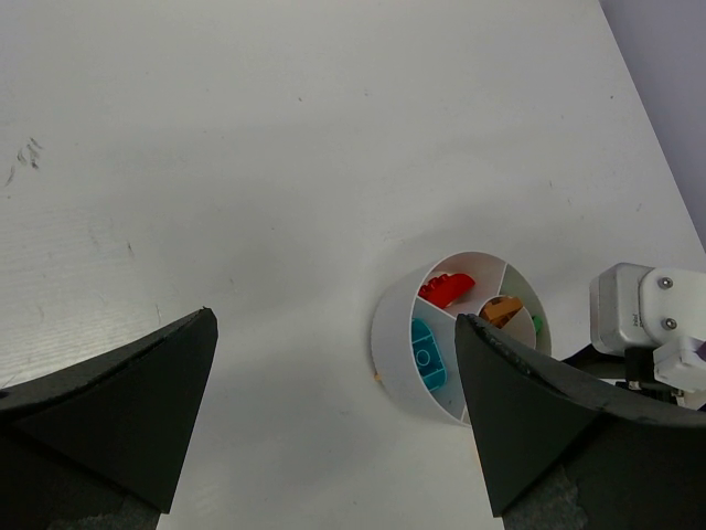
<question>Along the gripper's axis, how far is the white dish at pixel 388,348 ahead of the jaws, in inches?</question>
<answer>3.9 inches</answer>
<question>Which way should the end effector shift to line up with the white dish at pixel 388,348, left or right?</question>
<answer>Right</answer>
